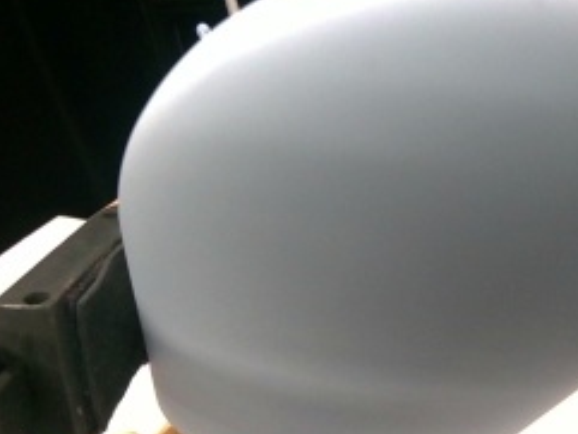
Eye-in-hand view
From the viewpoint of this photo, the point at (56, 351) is 0.2 feet away.
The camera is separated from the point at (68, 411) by 0.2 feet.
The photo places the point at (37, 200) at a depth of 4.1 feet.
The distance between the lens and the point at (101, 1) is 4.2 feet.
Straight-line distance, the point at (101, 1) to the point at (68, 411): 4.6 feet.
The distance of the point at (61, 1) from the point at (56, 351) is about 4.4 feet.
